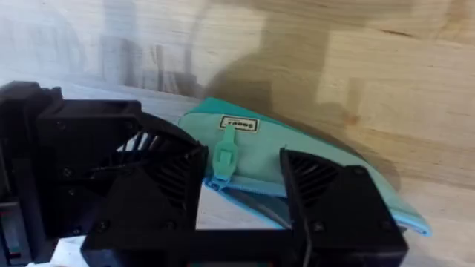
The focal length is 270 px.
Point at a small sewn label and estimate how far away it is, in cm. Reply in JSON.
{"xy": [237, 123], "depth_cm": 23.6}
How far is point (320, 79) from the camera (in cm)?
25.9
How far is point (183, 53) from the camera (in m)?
0.26
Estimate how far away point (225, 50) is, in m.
0.26
